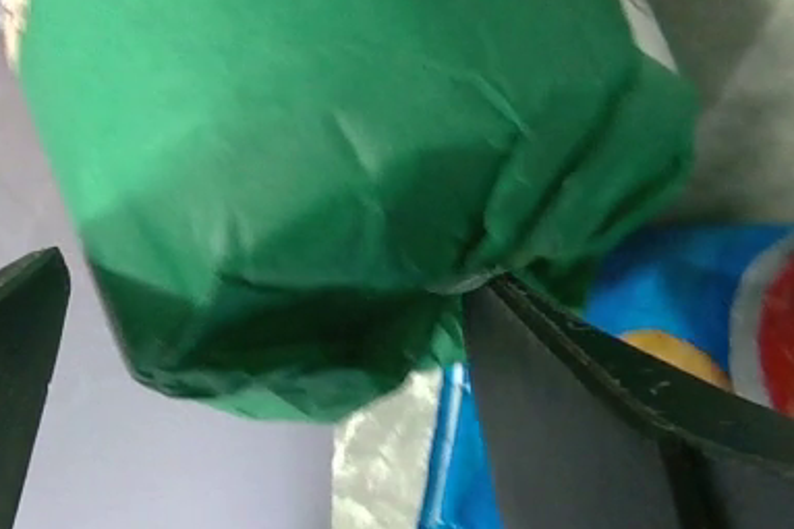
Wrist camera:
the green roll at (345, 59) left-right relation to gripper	Right.
